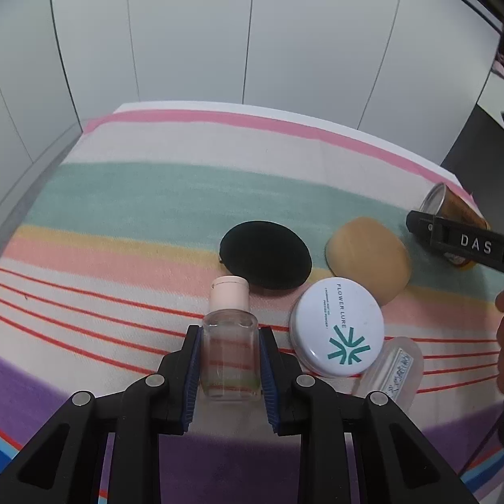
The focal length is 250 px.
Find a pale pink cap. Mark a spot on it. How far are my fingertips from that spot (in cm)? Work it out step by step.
Where the fingertips would meet: at (226, 335), depth ≈ 13.1 cm
Pale pink cap: at (229, 295), depth ≈ 12.0 cm
Ahead = object depth - fingertip depth = 12.0 - 13.1 = -1.1 cm
Right of the fingertips ≈ 0.1 cm
Down from the fingertips ≈ -2.3 cm
Straight-line distance = sqrt(ahead^2 + right^2 + down^2) = sqrt((-1.1)^2 + 0.1^2 + (-2.3)^2) = 2.6 cm
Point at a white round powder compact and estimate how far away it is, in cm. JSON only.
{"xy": [338, 332], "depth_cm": 11.7}
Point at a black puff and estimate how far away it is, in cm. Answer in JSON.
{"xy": [265, 253], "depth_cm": 14.6}
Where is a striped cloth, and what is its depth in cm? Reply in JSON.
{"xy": [149, 209], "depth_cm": 17.0}
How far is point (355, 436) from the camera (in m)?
0.062
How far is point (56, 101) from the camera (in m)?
0.773
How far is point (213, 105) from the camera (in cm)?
26.2
